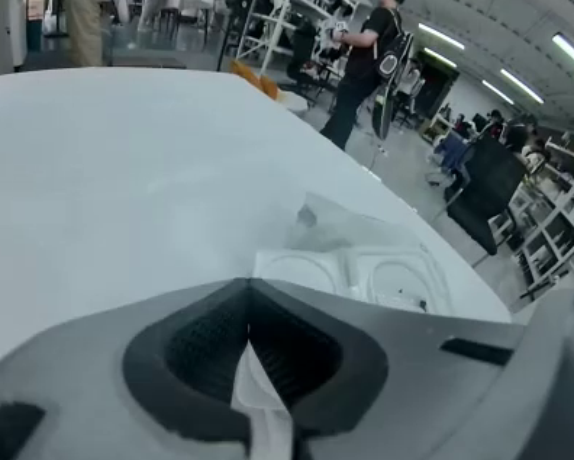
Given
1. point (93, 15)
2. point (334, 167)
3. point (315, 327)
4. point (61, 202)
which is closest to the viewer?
point (315, 327)

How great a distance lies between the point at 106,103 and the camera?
195 millimetres

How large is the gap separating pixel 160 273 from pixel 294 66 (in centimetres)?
360.6

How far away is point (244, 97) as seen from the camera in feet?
1.183

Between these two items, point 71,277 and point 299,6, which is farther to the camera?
point 299,6

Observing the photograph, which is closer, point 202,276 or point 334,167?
point 202,276

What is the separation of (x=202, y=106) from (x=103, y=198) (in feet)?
0.740

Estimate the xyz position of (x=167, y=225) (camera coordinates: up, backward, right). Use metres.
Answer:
(0.000, -0.153, -0.090)

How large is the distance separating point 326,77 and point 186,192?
4067 mm

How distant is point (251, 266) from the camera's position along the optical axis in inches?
6.61

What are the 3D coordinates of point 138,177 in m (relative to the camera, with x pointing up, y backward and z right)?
(0.042, -0.163, -0.132)

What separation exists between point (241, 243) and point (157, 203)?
7.7cm

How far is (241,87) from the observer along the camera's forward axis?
38.9cm

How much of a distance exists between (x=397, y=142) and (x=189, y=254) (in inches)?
170.61

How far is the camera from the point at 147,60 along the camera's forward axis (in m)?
1.666

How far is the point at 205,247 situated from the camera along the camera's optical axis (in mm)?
158

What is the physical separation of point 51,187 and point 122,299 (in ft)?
0.377

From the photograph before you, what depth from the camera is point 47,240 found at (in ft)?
0.321

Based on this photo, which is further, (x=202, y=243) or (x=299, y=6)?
(x=299, y=6)

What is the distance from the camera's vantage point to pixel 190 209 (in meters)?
0.172

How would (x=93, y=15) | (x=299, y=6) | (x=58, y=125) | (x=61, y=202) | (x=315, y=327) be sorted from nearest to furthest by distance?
(x=315, y=327) → (x=61, y=202) → (x=58, y=125) → (x=93, y=15) → (x=299, y=6)

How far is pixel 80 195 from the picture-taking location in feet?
0.412

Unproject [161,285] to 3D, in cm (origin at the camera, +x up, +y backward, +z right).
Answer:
(-3.9, -12.8, -7.8)
